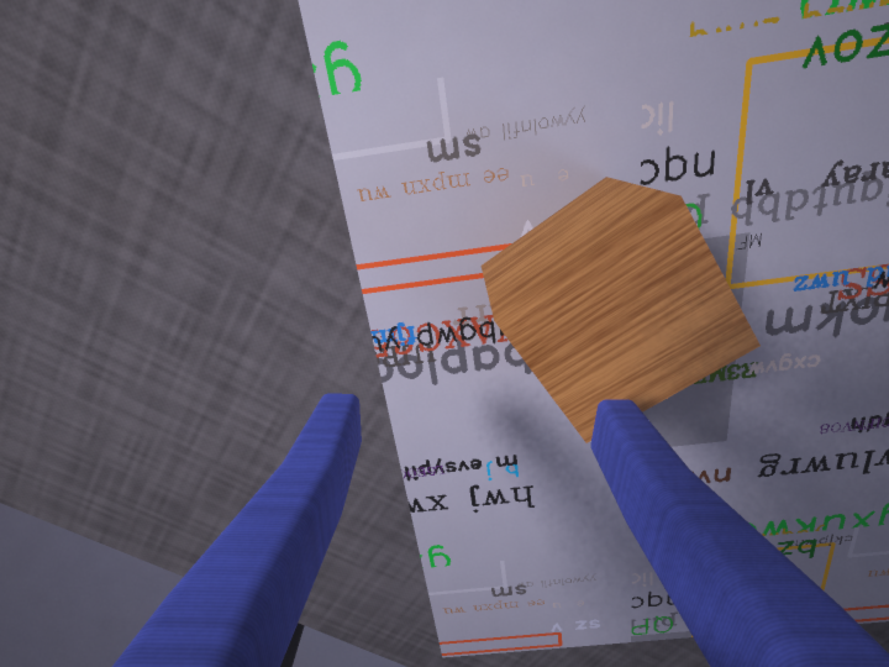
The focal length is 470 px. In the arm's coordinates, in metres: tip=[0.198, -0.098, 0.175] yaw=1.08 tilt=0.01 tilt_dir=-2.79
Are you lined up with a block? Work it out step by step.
Block: at (616, 302)
Where the gripper would land: (467, 315)
Offset right in the picture ≈ 0.036 m
Offset up in the picture ≈ 0.027 m
Picture right, in the arm's axes = (cos(yaw), sin(yaw)) = (cos(1.08), sin(1.08)) = (0.471, 0.882)
Picture up, in the arm's axes = (-sin(yaw), cos(yaw)) = (-0.882, 0.471)
Move = offset right * picture right + offset up * picture up = 0.036 * (0.471, 0.882) + 0.027 * (-0.882, 0.471) = (-0.007, 0.044) m
New position = tip + move = (0.198, -0.098) + (-0.007, 0.044) = (0.191, -0.054) m
Distance to move = sqrt((-0.007)^2 + 0.044^2) = 0.045 m
Lined up (within 0.02 m)? 0.045 >= 0.02, so no
